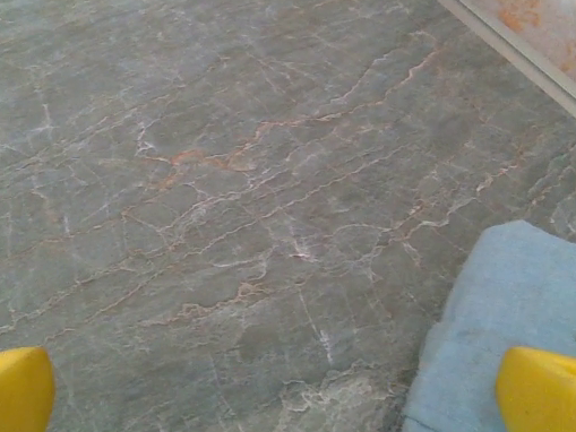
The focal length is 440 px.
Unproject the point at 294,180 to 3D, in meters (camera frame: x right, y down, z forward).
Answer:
(0.003, -0.017, 0.212)

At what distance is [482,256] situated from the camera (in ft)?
0.456

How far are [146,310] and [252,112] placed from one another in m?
0.123

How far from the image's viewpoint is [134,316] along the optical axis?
169 millimetres

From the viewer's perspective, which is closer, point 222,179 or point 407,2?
point 222,179

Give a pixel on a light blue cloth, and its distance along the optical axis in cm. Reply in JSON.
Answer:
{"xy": [518, 331], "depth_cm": 11.5}

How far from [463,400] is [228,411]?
0.077 meters

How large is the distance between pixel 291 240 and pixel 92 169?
0.108 metres

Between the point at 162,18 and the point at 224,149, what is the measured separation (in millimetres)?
144

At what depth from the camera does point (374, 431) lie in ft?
0.478

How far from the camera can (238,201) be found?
0.204 m

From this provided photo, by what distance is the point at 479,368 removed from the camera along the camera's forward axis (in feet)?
0.370

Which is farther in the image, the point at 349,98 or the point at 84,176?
the point at 349,98

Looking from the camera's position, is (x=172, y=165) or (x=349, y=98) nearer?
(x=172, y=165)

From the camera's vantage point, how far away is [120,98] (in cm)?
25.0

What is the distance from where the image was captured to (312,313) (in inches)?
6.71

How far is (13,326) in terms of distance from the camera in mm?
165

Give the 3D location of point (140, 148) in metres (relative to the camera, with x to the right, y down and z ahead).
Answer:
(-0.076, -0.035, 0.225)
